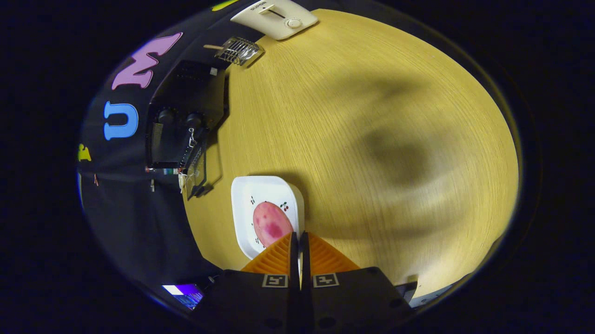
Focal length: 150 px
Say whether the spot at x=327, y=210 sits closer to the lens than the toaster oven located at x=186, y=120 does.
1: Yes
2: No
1
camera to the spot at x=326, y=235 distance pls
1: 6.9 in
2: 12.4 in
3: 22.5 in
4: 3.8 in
1
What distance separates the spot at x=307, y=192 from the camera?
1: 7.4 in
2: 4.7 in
1
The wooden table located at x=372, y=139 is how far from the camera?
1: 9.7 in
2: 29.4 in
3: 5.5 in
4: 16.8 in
3
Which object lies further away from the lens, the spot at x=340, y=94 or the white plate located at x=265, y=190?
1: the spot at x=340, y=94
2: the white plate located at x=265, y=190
2
